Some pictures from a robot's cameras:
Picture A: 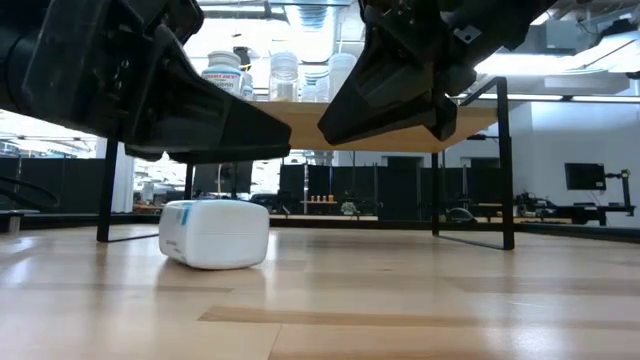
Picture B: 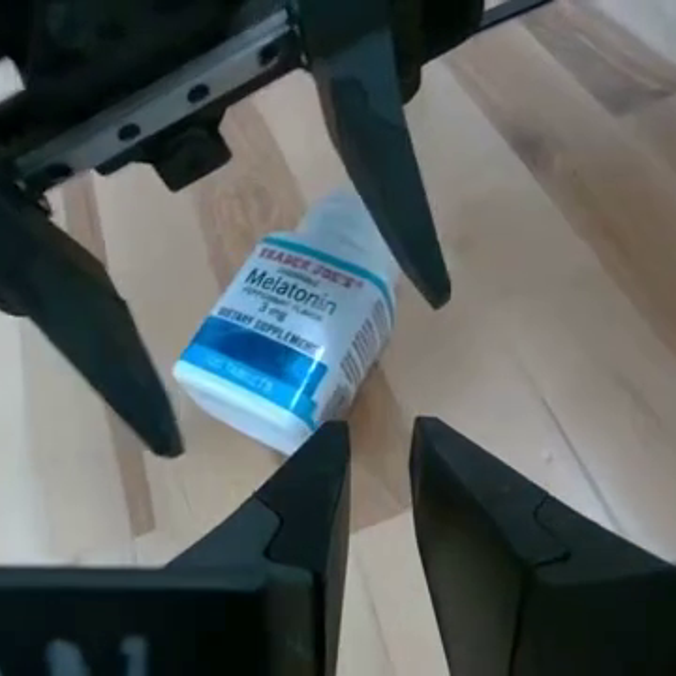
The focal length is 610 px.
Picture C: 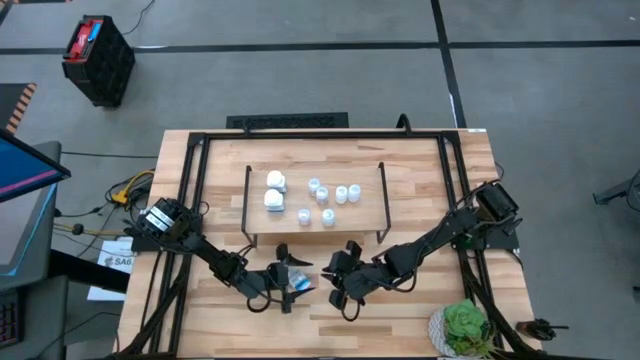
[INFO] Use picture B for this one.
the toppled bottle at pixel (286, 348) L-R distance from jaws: Left by 2.3 centimeters
